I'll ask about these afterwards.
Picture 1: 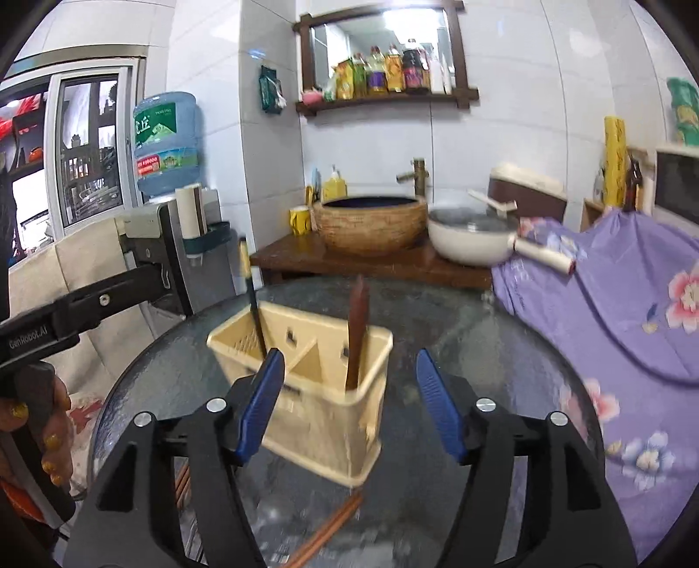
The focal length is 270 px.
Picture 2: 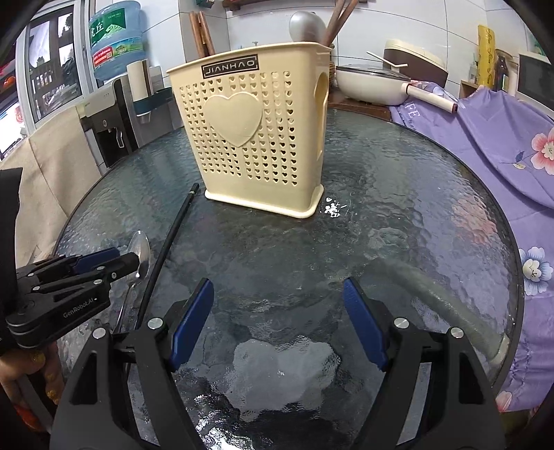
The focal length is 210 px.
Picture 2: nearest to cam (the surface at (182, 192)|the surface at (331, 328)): The surface at (331, 328)
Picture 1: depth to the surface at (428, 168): 991 millimetres
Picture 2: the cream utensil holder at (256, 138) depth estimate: 166 millimetres
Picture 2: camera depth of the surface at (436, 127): 469 millimetres
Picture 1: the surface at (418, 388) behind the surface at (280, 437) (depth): 105 millimetres
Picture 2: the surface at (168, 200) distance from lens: 256 millimetres
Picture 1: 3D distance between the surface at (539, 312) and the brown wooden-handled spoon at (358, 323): 579 millimetres
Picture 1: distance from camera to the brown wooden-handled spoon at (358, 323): 187 millimetres
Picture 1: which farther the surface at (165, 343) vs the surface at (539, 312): The surface at (539, 312)
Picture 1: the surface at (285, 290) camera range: 638 millimetres
